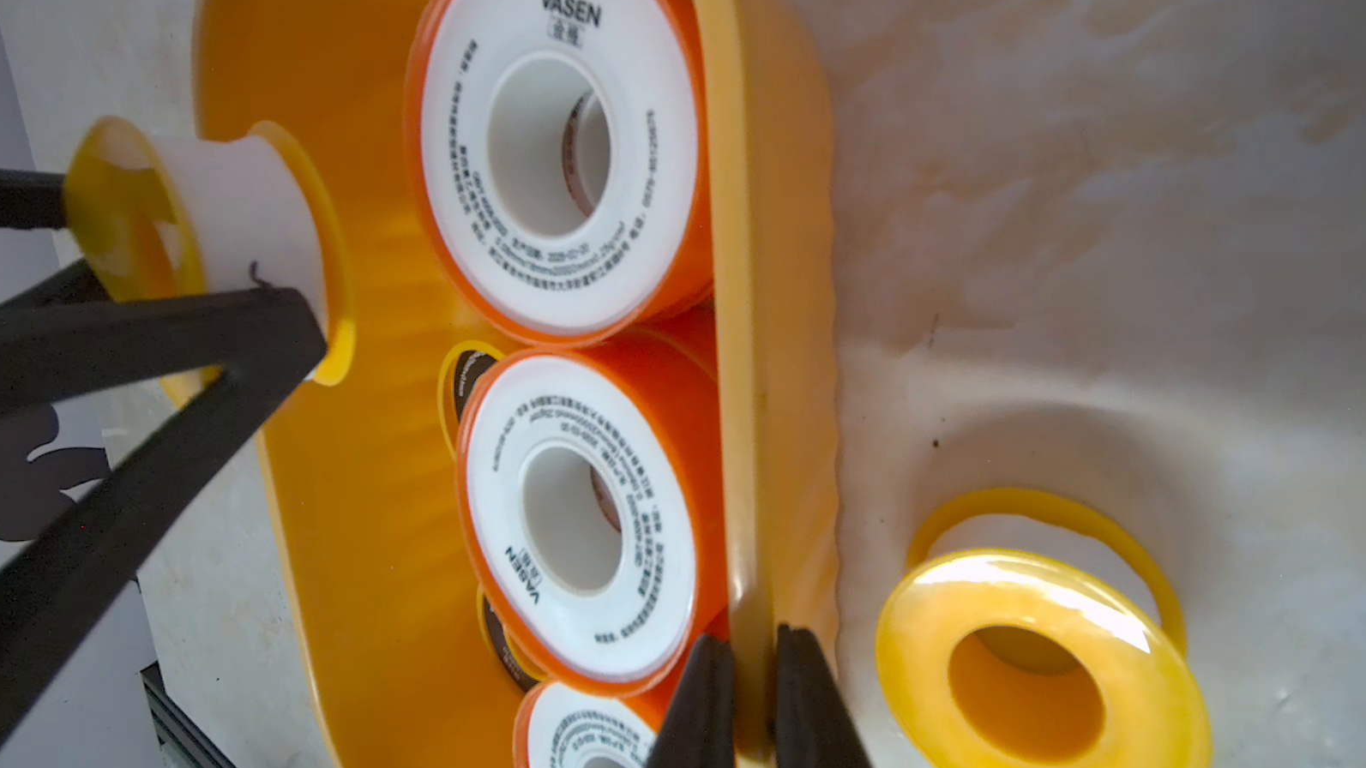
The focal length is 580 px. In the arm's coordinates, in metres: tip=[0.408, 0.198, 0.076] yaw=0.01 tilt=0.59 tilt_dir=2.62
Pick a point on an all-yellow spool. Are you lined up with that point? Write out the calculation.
All-yellow spool: pixel (207, 232)
Where the gripper would land: (802, 610)
Error right in the image ~ -0.107 m
Error up in the image ~ 0.064 m
Image right, in the arm's axes = (cos(yaw), sin(yaw)) = (cos(0.01), sin(0.01)) = (1.000, 0.010)
Image up, in the arm's axes = (-sin(yaw), cos(yaw)) = (-0.010, 1.000)
Move = error right * image right + error up * image up = -0.107 * (1.000, 0.010) + 0.064 * (-0.010, 1.000) = (-0.108, 0.063) m
New position = tip + move = (0.408, 0.198) + (-0.108, 0.063) = (0.300, 0.261) m
Distance to move = sqrt((-0.108)**2 + 0.063**2) = 0.125 m
Lined up (within 0.02 m)? 0.125 >= 0.02, so no
